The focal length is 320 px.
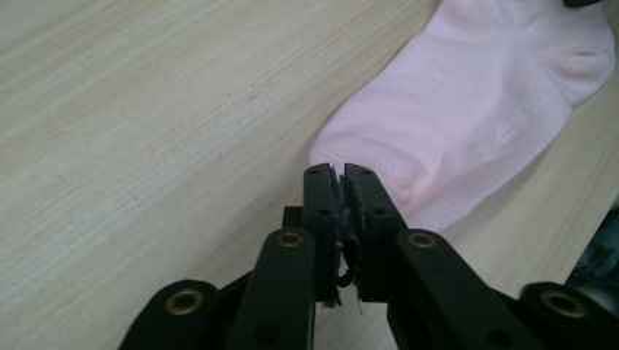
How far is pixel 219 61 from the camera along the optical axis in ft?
0.460

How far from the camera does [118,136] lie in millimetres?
122

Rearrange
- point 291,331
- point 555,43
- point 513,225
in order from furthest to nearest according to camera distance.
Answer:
point 555,43 > point 513,225 > point 291,331

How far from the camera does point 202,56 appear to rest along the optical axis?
14.0 cm

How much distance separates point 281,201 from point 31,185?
8.9 cm

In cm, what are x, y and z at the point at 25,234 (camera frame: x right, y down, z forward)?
(-9.6, 2.0, 10.6)

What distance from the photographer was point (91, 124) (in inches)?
4.81

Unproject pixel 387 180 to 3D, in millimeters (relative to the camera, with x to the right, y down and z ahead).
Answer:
(27, 2, 108)

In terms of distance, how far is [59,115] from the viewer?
121 millimetres

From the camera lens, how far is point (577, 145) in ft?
0.511

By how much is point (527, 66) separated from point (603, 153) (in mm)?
60

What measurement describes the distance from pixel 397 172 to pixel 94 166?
11.1 cm

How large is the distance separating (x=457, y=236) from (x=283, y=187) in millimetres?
71

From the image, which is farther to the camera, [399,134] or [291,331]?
[399,134]

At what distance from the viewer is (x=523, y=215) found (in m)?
0.138

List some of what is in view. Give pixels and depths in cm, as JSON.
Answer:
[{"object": "sock", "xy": [473, 94], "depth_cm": 14.2}]

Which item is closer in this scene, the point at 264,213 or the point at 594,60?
the point at 264,213

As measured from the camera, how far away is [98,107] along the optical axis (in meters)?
0.125
